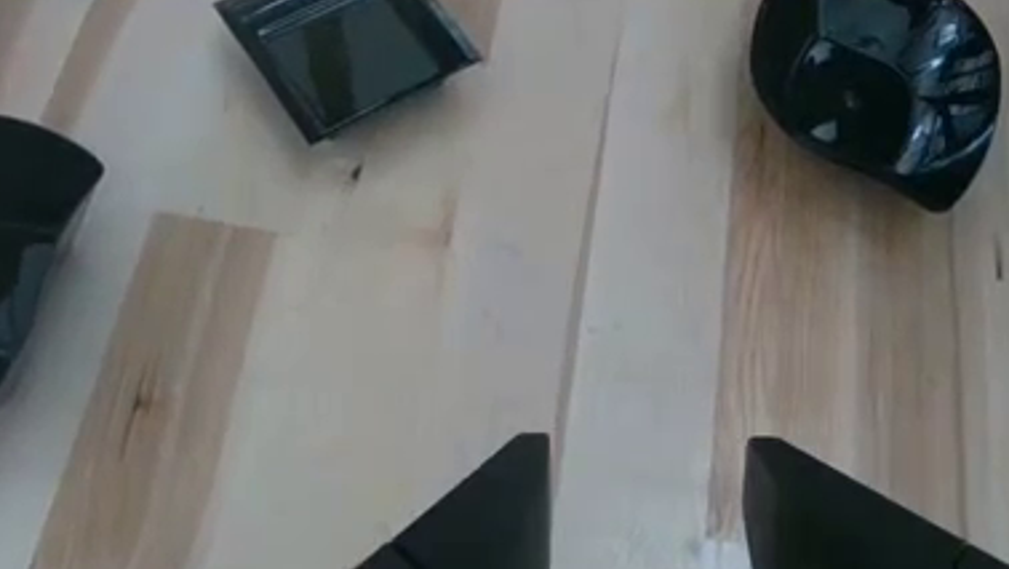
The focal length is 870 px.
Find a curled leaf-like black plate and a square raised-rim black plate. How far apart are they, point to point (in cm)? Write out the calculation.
Curled leaf-like black plate: at (871, 46), depth ≈ 29.5 cm
Square raised-rim black plate: at (348, 36), depth ≈ 28.4 cm
Difference across the image ≈ 17.6 cm
Depth difference = 29.5 − 28.4 = 1.1 cm
Distance = √(difference across the image² + depth difference²) = √(17.6² + 1.1²) = 17.6 cm
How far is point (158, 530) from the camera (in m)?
0.230
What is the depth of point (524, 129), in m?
0.289
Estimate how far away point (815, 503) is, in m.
0.084
